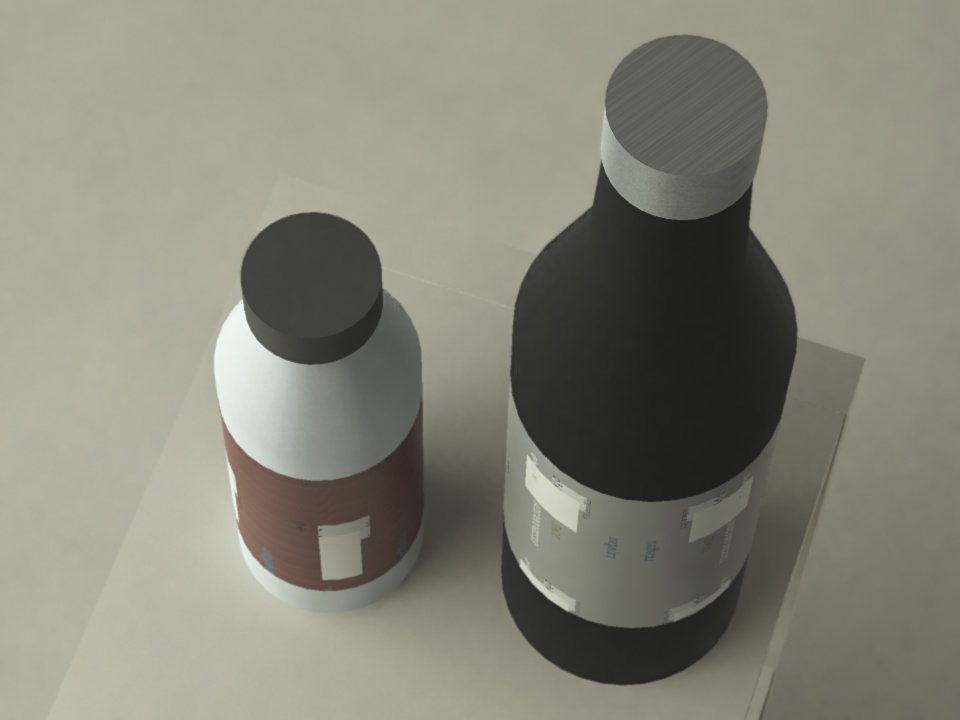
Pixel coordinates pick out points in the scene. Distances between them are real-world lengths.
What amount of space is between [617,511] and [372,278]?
0.240 ft

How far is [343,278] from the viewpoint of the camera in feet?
2.195

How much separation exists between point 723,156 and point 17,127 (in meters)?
0.757

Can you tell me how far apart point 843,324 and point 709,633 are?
508 millimetres

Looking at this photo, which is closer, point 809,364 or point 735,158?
point 735,158

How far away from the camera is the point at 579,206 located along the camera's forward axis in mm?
1282

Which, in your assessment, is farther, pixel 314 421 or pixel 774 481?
pixel 774 481

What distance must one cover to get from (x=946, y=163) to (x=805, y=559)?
42.9cm

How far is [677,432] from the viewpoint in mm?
648

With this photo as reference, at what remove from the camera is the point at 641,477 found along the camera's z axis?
0.662 m

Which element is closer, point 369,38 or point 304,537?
point 304,537

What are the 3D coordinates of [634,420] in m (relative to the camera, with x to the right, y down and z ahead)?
(0.032, 0.012, 0.646)

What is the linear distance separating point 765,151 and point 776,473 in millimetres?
507

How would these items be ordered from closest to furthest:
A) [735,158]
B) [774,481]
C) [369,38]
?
[735,158]
[774,481]
[369,38]

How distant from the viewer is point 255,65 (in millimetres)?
1309

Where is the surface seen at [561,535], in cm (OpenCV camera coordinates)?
(1.8, 3.9, 70.6)

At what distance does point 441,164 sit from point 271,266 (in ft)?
2.045

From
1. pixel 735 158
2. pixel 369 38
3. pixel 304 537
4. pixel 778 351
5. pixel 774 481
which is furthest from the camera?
pixel 369 38

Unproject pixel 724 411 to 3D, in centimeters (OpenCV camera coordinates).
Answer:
(5.0, 1.1, 64.8)

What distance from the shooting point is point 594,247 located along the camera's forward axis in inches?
24.50

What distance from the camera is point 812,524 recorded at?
87.5 cm

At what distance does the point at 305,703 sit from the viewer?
0.774 meters

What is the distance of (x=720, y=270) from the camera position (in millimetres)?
615
